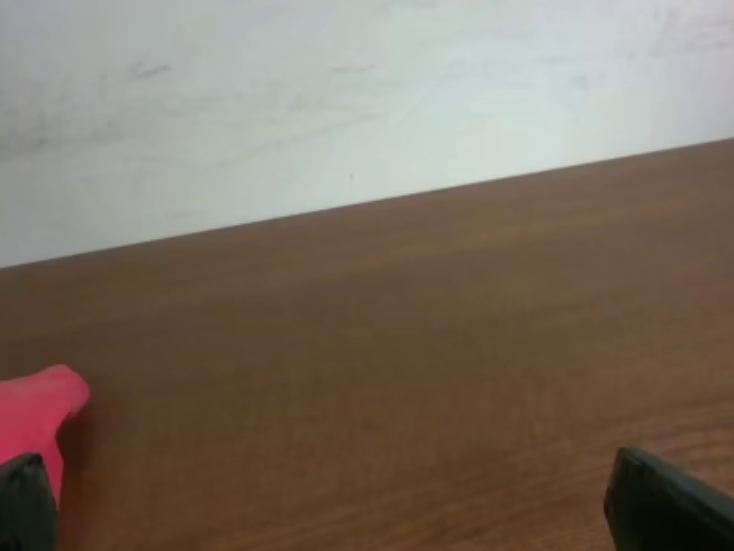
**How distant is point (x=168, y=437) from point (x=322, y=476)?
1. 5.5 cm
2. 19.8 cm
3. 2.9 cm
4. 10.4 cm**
4. 10.4 cm

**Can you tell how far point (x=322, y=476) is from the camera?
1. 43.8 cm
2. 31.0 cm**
2. 31.0 cm

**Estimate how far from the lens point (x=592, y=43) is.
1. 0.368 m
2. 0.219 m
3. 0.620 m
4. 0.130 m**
3. 0.620 m

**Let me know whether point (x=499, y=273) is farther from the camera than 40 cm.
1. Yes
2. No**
1. Yes

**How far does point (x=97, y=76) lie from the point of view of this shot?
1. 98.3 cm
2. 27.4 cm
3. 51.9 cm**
3. 51.9 cm

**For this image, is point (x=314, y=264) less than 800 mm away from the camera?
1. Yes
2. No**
1. Yes

